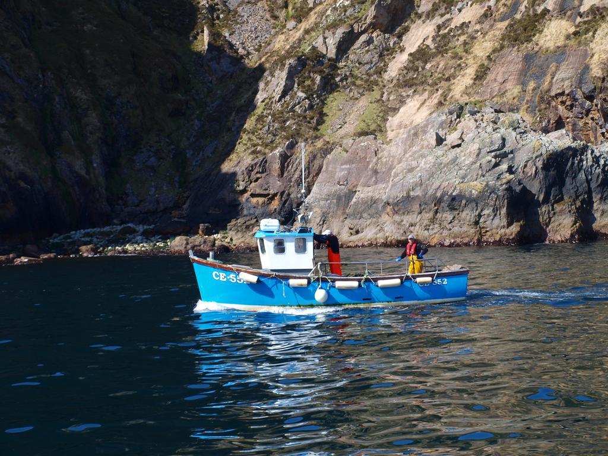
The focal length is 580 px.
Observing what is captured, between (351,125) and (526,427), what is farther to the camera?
(351,125)

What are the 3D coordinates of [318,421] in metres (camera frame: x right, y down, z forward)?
(0.27, 3.59, 10.69)

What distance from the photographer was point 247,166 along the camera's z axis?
67.2 m

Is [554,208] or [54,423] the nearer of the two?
[54,423]

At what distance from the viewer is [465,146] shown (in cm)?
5191

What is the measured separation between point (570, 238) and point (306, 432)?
42682mm

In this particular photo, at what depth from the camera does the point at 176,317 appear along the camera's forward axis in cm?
2255

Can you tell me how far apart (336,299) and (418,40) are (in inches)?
2372

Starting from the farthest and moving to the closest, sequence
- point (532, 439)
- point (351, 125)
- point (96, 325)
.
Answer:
point (351, 125) > point (96, 325) > point (532, 439)

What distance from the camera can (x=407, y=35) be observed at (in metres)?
77.8

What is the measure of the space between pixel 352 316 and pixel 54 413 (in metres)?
12.2

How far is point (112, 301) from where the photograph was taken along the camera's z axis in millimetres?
27344

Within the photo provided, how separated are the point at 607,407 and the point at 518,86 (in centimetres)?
5308

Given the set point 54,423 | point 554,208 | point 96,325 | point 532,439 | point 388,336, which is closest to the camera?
point 532,439

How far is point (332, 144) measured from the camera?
6619 cm

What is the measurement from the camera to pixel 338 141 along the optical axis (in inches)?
2623

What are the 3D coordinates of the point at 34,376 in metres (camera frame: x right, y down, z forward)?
(-6.86, 3.77, 14.65)

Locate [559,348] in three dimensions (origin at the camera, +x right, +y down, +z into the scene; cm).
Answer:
(660, 313, 1488)

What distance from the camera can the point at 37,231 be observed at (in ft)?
202

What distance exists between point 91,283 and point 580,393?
2987cm

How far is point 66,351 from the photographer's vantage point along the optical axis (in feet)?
57.2

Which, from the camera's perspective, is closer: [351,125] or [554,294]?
[554,294]

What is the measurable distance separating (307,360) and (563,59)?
2044 inches
